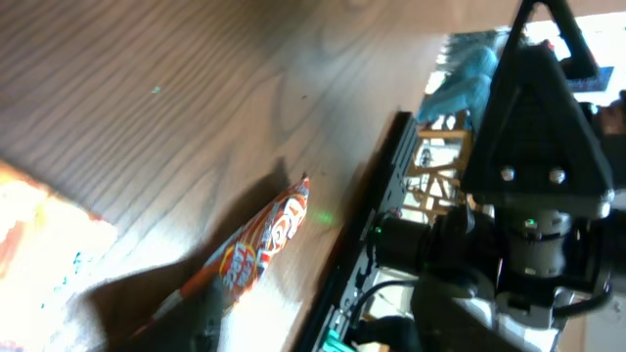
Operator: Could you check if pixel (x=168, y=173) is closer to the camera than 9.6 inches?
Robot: yes
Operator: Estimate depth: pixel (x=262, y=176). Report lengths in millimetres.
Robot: around 264 millimetres
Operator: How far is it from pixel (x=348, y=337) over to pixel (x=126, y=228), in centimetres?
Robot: around 30.6 centimetres
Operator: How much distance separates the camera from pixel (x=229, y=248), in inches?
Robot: around 8.4 inches
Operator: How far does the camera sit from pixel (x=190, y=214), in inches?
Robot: around 8.3 inches
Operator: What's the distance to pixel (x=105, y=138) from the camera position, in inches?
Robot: around 6.4 inches
